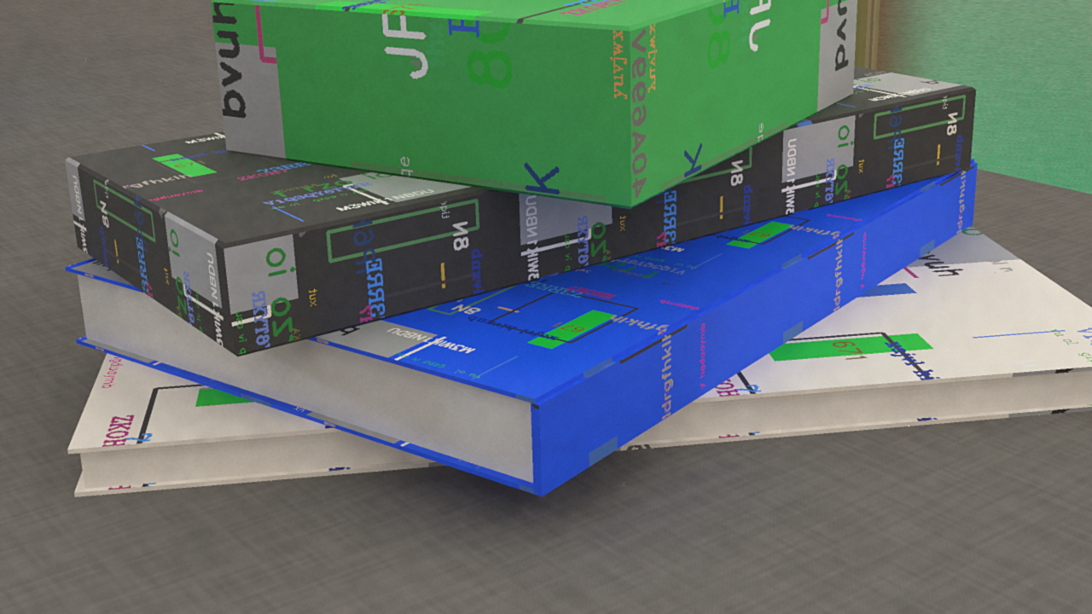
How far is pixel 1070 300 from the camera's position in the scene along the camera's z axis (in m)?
0.361

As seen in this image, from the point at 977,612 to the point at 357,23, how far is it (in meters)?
0.177

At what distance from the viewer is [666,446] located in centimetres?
31.3

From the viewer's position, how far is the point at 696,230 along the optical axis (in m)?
0.350

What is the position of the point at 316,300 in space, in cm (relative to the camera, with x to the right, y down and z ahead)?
(-4.7, -0.1, 29.2)

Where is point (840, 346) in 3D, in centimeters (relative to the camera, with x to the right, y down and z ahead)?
(6.9, 0.9, 33.6)

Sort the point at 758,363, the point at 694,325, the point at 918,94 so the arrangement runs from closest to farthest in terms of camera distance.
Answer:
the point at 694,325 < the point at 758,363 < the point at 918,94

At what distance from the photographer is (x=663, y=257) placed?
339mm

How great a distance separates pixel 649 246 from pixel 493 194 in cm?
4.9

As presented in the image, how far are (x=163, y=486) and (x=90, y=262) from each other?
0.245 feet

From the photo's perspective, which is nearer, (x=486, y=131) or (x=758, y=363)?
(x=486, y=131)

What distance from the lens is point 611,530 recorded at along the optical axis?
27.8 centimetres

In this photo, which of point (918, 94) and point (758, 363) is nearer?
point (758, 363)

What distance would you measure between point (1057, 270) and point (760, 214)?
11.0 cm

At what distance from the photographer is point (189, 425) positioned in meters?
0.304

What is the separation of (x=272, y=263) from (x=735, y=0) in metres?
0.118

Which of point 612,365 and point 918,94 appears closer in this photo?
point 612,365

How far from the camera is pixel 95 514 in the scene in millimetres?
290

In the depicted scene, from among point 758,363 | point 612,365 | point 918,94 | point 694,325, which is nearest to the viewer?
point 612,365

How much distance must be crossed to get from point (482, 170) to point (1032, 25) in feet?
10.651

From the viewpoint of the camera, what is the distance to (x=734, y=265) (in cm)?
33.2

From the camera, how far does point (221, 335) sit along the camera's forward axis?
11.37 inches

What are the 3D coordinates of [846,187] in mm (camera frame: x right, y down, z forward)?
(79, -32, 378)
